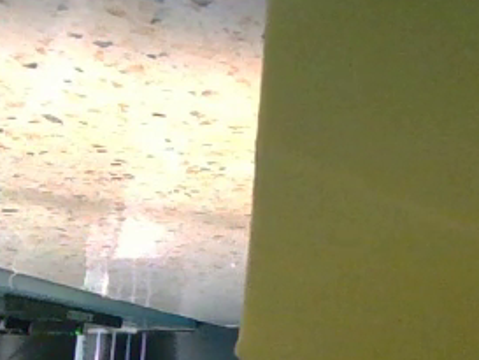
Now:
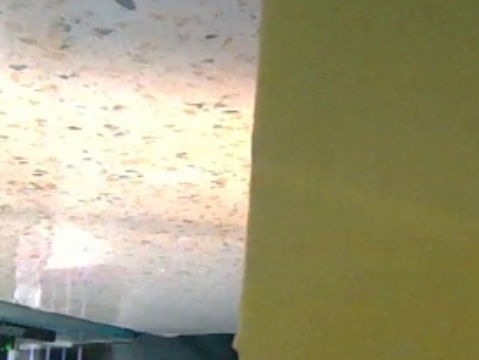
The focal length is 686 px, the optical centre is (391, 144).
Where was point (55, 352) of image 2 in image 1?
[121, 337]
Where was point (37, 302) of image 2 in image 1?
[105, 290]
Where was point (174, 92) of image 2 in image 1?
hidden
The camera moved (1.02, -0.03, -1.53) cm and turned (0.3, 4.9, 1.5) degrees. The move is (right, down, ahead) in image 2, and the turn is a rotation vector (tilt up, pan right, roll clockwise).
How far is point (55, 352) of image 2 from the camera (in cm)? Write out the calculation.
Same point in image 1: (121, 337)
Lens distortion: small
With the camera's turn undone = (121, 337) rotated by (-0.3, -4.9, -1.5) degrees = (56, 356)
Parallax in y = 356 - 352 = 4 px, too small to triangulate
Estimated depth ≈ 80.5 cm
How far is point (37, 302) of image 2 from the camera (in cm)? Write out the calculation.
Same point in image 1: (105, 290)
Lens distortion: small
With the camera's turn undone = (105, 290) rotated by (-0.3, -4.9, -1.5) degrees = (37, 308)
Parallax in y = 308 - 302 = 6 px, too small to triangulate
Estimated depth ≈ 39.9 cm
